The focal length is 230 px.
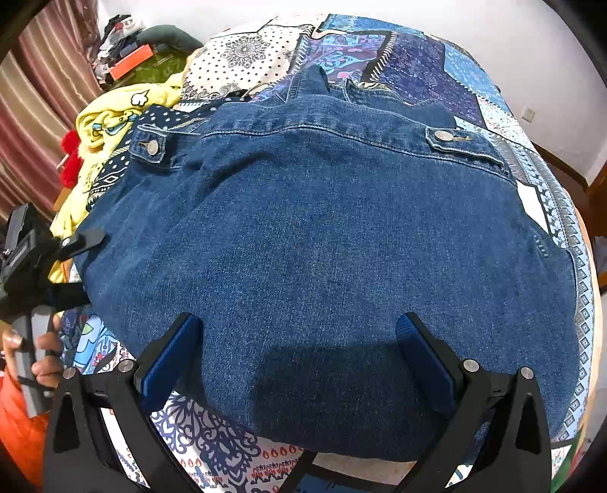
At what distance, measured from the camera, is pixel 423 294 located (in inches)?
4.27

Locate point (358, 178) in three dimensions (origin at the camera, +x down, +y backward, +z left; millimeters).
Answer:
(-47, -144, -41)

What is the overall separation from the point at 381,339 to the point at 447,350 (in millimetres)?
35

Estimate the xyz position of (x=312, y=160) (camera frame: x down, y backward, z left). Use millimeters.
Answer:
(-61, -149, -11)

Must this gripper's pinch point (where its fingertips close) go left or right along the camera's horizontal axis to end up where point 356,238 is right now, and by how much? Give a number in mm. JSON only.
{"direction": "right", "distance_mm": 32}

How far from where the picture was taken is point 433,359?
0.069 metres

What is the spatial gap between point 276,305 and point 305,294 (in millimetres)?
15

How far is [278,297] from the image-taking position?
4.46 inches

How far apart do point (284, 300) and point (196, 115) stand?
36.0cm

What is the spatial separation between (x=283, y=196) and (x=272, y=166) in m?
0.027

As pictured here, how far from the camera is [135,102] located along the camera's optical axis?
1.039 feet

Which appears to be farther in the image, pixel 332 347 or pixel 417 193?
pixel 417 193

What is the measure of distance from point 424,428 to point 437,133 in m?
0.199

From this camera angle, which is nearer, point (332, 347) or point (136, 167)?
point (332, 347)

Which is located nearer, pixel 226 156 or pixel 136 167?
pixel 226 156

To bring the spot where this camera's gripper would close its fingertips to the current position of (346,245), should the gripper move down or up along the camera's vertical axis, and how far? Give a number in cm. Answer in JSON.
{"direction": "up", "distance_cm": 3.9}

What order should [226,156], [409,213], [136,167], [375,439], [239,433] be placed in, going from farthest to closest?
[136,167] > [226,156] > [409,213] > [239,433] > [375,439]

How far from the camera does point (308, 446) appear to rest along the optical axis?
8.0 centimetres

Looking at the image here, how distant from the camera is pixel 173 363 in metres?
0.077

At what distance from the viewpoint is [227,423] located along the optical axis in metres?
0.098

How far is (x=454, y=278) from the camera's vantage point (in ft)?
0.360

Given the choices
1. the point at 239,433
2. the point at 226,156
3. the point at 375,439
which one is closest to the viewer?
the point at 375,439

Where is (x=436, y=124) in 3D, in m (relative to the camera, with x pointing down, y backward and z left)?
(-0.113, -0.161, -0.126)

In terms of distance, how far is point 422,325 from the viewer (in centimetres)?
8.8

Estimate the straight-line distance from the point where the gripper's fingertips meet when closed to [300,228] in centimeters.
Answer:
4.9

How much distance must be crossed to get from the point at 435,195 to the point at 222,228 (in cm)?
13.9

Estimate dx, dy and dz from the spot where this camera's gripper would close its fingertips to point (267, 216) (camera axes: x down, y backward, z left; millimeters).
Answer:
(-56, -4, 17)
